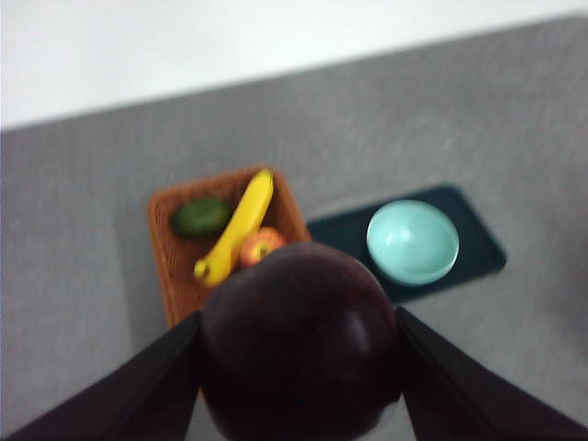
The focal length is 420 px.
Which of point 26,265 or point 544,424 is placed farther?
point 26,265

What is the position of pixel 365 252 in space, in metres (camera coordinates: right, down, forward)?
(0.096, 0.046, 0.622)

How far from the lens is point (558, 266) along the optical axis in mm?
615

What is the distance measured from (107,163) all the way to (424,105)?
1.908 feet

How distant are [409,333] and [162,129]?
726mm

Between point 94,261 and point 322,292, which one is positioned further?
point 94,261

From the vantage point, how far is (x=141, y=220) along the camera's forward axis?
2.103 feet

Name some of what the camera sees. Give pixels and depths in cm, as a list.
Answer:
- plum (298, 341): 9.1 cm
- wicker basket (175, 265): 55.3 cm
- green fruit (200, 217): 57.4 cm

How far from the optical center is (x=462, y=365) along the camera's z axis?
8.7 centimetres

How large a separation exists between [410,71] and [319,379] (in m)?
0.868

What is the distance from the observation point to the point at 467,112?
79.4cm

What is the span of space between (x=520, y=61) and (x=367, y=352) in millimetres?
982

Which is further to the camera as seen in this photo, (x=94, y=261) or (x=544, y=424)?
(x=94, y=261)

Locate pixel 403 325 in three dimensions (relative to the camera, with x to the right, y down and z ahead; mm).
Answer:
(27, 27, 108)

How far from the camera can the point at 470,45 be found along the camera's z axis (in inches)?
35.89

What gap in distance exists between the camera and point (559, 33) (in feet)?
3.109

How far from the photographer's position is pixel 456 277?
60.0cm

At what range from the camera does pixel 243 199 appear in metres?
0.591
